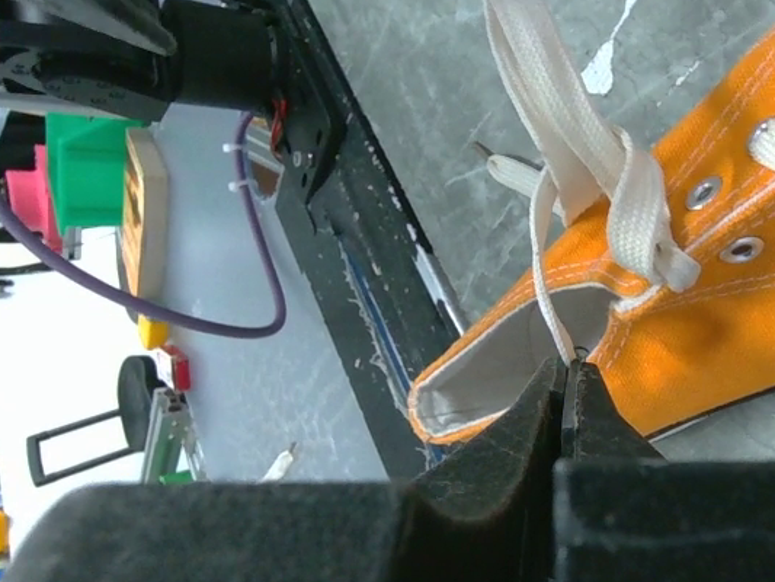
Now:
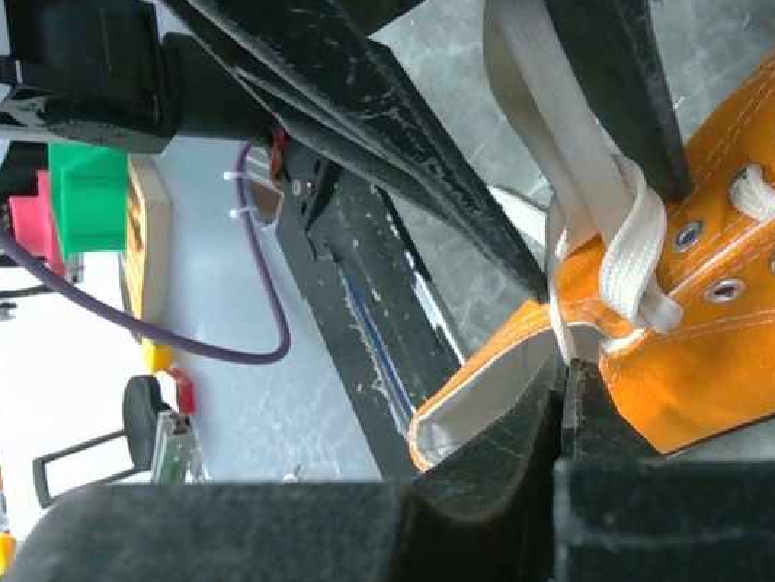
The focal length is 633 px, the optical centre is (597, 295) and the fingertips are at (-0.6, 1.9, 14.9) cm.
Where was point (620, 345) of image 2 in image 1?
[633, 304]
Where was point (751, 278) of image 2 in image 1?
[770, 236]
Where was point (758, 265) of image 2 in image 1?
out of view
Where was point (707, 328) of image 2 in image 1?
[721, 290]
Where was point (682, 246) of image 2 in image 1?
[698, 202]
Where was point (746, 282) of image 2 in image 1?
[765, 241]
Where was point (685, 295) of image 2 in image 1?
[702, 251]
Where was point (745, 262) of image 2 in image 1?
[765, 218]
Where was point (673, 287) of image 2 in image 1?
[690, 243]
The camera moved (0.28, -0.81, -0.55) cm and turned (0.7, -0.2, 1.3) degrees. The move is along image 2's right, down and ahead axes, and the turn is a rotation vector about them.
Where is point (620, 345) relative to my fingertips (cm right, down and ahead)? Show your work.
Match in image 1: (633, 304)
Lens distortion: small
With the camera's turn undone = (633, 304) rotated by (-0.7, 0.2, -1.3) degrees = (636, 311)
Shift in y = 311 − 345 = -34 px
Pixels from centre = 311 − 295 = 16 px
Depth = (focal length × move down − pixels from centre × move ahead) ÷ shift = (633 × (-0.81) − 16 × (-0.55)) ÷ (-34) = (-512.73 − (-8.8)) ÷ (-34) = -503.93 ÷ (-34) = 14.8 cm
Right of the camera = (x − centre x) × depth ÷ focal length = (620 − 597) × 14.8 ÷ 633 = 0.5 cm
Down from the camera = (y − centre y) × depth ÷ focal length = (345 − 295) × 14.8 ÷ 633 = 1.2 cm
Offset = (right, down, depth) − fingertips = (0.5, 1.2, 14.8) − (-0.6, 1.9, 14.9) = (1.1, -0.7, -0.1) cm
Between the fingers? yes
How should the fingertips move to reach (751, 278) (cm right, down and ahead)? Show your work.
Match in image 1: (770, 236)
Lens distortion: small
With the camera's turn undone = (770, 236) rotated by (-0.7, 0.2, -1.3) degrees = (771, 240)
Shift in y = 240 − 278 = -38 px
Pixels from centre = 240 − 295 = -55 px
Depth = (focal length × move down − pixels from centre × move ahead) ÷ shift = (633 × (-0.81) − (-55) × (-0.55)) ÷ (-38) = (-512.73 − 30.25) ÷ (-38) = -542.98 ÷ (-38) = 14.3 cm
Right of the camera = (x − centre x) × depth ÷ focal length = (751 − 597) × 14.3 ÷ 633 = 3.5 cm
Down from the camera = (y − centre y) × depth ÷ focal length = (278 − 295) × 14.3 ÷ 633 = -0.4 cm
Offset = (right, down, depth) − fingertips = (3.5, -0.4, 14.3) − (-0.6, 1.9, 14.9) = (4.1, -2.3, -0.6) cm
Between the fingers? no
